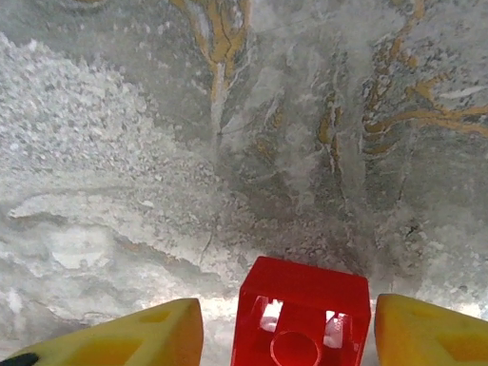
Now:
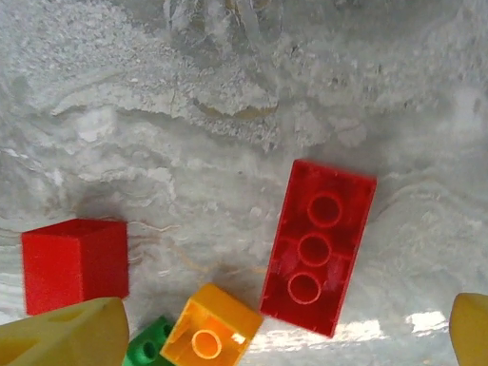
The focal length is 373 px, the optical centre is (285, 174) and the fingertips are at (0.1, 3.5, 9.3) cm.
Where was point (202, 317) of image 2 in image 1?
out of view
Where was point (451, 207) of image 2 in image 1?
out of view
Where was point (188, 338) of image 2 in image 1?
out of view
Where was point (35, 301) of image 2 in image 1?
out of view
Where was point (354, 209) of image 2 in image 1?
out of view
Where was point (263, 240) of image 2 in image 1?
out of view
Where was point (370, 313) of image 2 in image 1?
out of view
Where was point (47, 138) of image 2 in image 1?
[0, 245]
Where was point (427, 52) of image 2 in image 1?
out of view
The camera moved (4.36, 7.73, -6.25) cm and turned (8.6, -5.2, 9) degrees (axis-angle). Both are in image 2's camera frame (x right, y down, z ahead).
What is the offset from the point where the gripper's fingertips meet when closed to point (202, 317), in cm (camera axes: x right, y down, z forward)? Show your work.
Match in image 1: out of view, so can't triangulate
Estimated depth ~ 17.0 cm
Right of the camera = (x - centre x) * depth / focal length = (202 - 285) * 17.0 / 373 = -3.8 cm
Down from the camera = (y - centre y) * depth / focal length = (317 - 174) * 17.0 / 373 = 6.5 cm
From the fingertips = (right, down, depth) - fingertips = (-3.8, 6.5, 17.0) - (0.1, 3.5, 9.3) = (-3.9, 3.0, 7.7) cm
Between the fingers? no
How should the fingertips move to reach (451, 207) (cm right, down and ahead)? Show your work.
Match in image 1: out of view, so can't triangulate
Estimated depth ~ 15.0 cm
Right of the camera = (x - centre x) * depth / focal length = (451 - 285) * 15.0 / 373 = 6.7 cm
Down from the camera = (y - centre y) * depth / focal length = (207 - 174) * 15.0 / 373 = 1.3 cm
From the fingertips = (right, down, depth) - fingertips = (6.7, 1.3, 15.0) - (0.1, 3.5, 9.3) = (6.6, -2.2, 5.7) cm
Between the fingers? no
